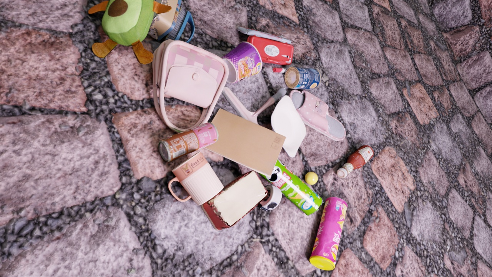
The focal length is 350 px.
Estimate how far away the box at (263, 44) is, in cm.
122.2
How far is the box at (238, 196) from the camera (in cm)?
90.4
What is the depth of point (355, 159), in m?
1.225
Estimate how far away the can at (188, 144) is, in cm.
88.4
